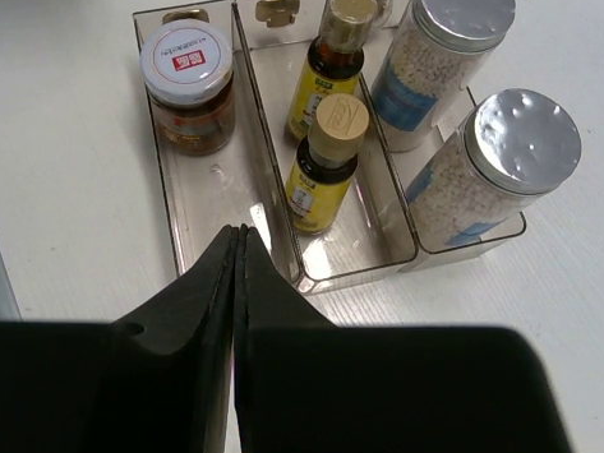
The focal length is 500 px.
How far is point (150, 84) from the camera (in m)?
0.33
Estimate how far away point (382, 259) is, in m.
0.38
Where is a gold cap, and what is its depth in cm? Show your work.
Pixel: (353, 9)
Edges: (324, 11), (369, 26)
Apparent span = sqrt((369 - 324)^2 + (26 - 11)^2) = 47 px
Actual span ≈ 2.7 cm
Distance from the camera = focal length * actual span / apparent span = 500 * 2.7 / 47 = 28.7 cm
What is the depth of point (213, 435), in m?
0.07
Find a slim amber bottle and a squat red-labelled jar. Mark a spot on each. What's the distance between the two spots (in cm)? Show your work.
Slim amber bottle: pixel (335, 58), depth ≈ 30.8 cm
Squat red-labelled jar: pixel (188, 55), depth ≈ 32.9 cm
Offset in the image plane ≈ 9.4 cm
Depth offset = 32.9 - 30.8 = 2.1 cm
Straight-line distance = sqrt(offset in the image plane^2 + depth offset^2) = sqrt(9.4^2 + 2.1^2) = 9.6 cm
